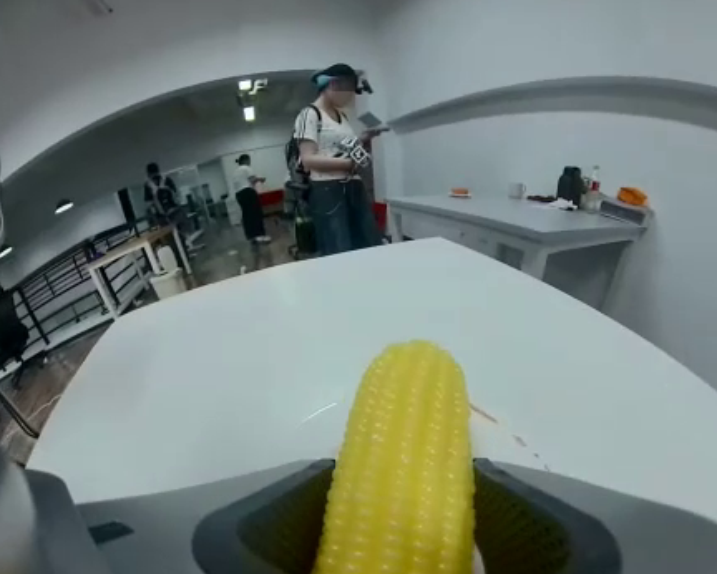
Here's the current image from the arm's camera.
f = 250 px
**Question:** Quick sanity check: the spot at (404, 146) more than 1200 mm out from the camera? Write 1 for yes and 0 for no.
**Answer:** 1

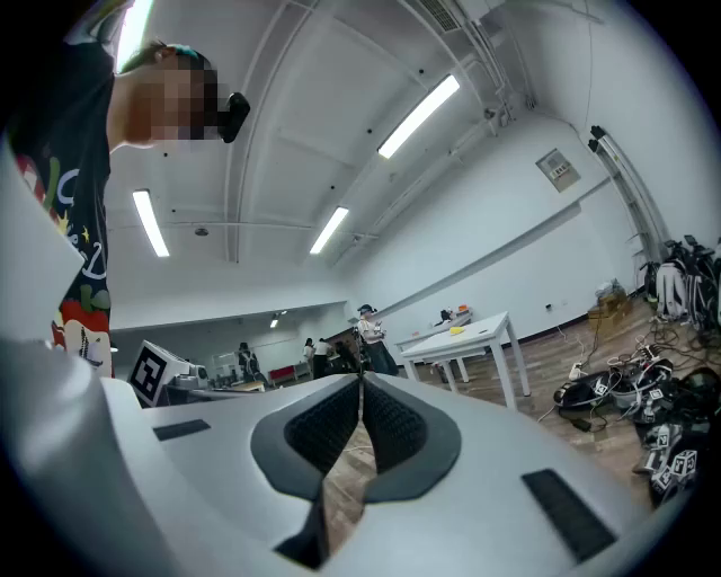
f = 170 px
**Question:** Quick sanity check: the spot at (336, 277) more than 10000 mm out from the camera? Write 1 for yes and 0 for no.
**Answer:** 0

